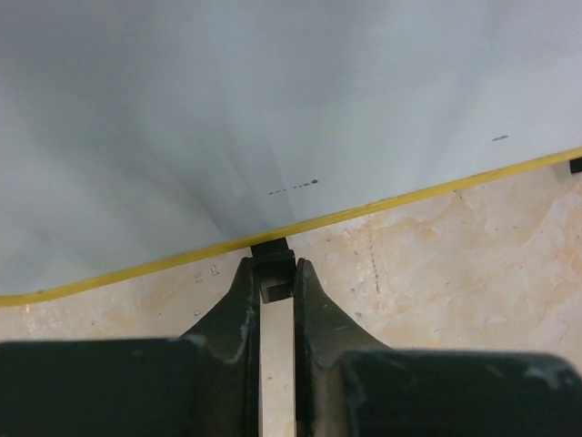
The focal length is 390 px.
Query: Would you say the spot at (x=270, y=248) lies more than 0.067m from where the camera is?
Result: Yep.
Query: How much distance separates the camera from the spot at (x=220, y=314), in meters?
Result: 0.100
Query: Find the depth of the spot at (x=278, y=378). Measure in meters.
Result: 0.170
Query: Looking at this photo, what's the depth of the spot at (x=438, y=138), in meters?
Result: 0.115
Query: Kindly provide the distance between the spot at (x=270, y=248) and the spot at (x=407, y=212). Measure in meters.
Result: 0.068
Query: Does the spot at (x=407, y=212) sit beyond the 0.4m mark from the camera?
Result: Nope.
